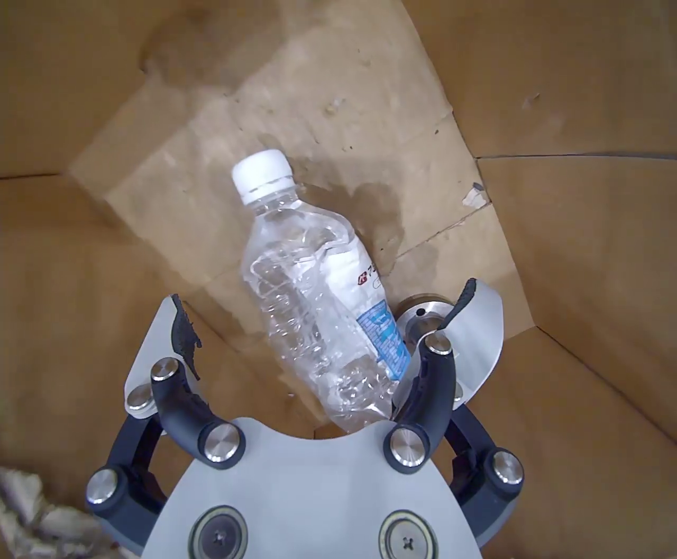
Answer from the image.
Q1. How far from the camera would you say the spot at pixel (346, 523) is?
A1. 6.2 centimeters

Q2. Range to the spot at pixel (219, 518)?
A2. 6.1 centimeters

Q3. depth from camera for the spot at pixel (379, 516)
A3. 6.3 centimeters

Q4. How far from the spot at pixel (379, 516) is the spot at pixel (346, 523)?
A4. 0.9 centimeters

